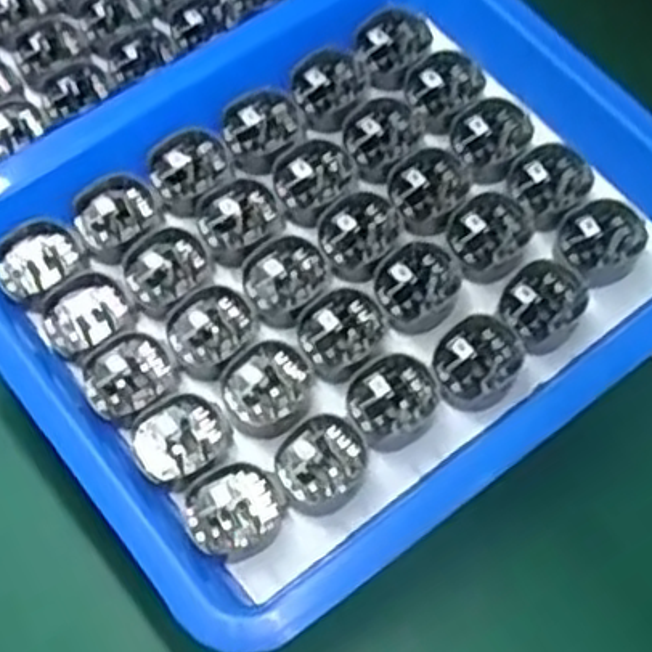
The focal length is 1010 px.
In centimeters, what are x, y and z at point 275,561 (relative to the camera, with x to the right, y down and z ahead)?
(-1.5, 6.8, 28.7)

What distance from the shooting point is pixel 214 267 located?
32.2 cm

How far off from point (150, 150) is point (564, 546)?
0.618 ft

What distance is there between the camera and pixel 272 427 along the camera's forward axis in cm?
29.7

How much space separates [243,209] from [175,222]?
0.073ft

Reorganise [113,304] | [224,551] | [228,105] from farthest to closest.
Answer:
[228,105] > [113,304] > [224,551]

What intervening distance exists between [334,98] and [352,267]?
0.222ft

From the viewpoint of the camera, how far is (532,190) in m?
0.339

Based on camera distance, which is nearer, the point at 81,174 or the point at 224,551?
the point at 224,551

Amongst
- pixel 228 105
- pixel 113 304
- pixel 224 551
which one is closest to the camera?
pixel 224 551

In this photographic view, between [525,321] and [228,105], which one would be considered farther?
[228,105]

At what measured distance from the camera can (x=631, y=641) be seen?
310 millimetres

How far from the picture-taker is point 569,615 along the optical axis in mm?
317

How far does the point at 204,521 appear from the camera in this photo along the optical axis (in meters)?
0.281

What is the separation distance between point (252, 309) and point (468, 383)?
0.231 ft

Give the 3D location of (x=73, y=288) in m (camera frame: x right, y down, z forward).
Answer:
(-0.079, -0.012, 0.313)

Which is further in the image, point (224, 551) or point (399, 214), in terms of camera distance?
point (399, 214)

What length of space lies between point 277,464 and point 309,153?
111 mm

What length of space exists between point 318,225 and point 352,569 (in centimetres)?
11.8

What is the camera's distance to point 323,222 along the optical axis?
0.330 meters

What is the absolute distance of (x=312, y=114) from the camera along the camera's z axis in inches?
13.77

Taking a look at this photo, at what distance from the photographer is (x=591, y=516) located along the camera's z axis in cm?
32.6

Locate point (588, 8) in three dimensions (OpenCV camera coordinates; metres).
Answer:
(0.477, -0.576, 1.871)
